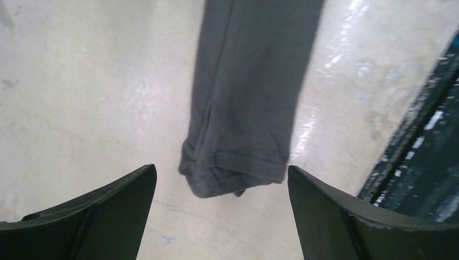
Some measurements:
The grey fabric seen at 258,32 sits 0.192 m from the camera.
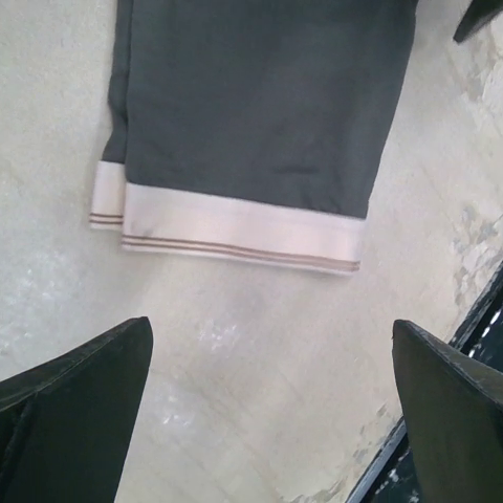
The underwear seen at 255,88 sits 0.258 m from the camera.
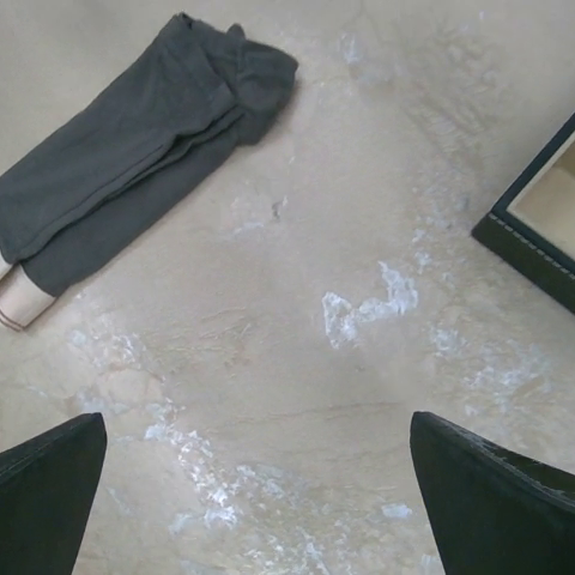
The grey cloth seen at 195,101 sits 0.332 m from the camera.
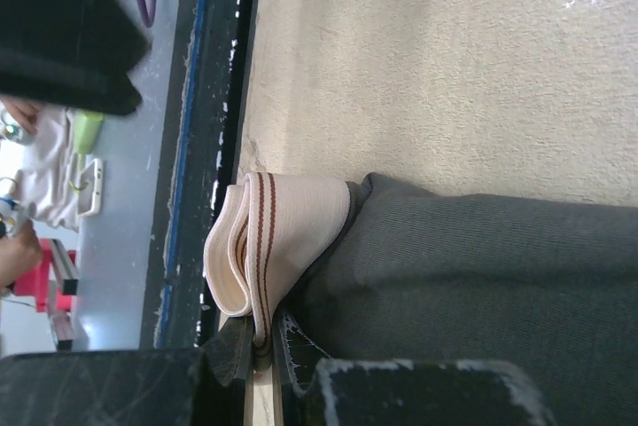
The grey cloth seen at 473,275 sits 0.099 m from the camera.
